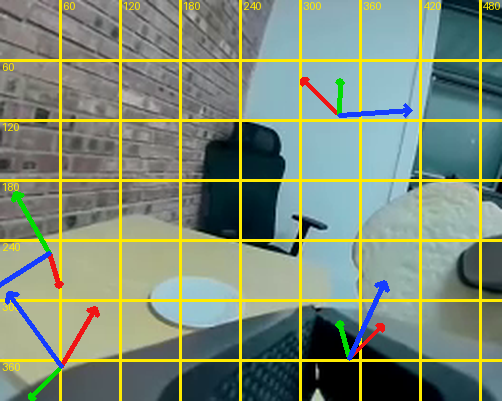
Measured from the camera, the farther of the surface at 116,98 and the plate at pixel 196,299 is the surface at 116,98.
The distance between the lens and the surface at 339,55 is 5.5 feet.
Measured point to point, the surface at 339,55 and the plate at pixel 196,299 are 5.8 feet apart.
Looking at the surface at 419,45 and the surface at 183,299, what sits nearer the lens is the surface at 183,299.
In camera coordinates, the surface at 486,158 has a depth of 5.8 feet.
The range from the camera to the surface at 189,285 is 1.8 feet.
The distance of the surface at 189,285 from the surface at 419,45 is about 6.4 feet.
